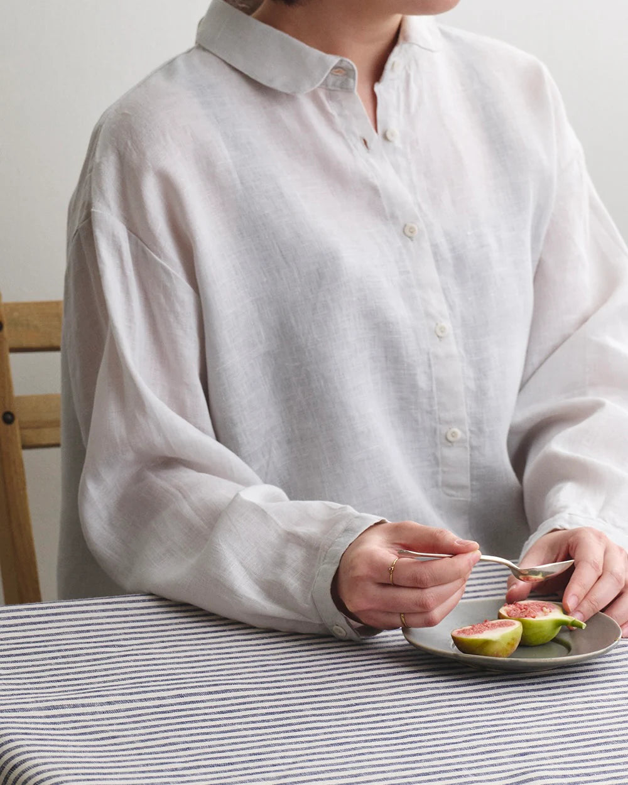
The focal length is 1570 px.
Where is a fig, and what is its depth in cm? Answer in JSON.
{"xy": [539, 620], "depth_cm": 117.9}
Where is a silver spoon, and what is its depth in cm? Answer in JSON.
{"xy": [514, 568], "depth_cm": 127.3}
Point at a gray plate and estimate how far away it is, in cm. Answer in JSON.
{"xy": [521, 655], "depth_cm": 116.0}
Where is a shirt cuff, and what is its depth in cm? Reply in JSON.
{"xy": [326, 579], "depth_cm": 123.8}
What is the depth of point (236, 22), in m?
1.57
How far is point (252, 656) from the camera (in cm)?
119.6
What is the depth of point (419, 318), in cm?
156.2
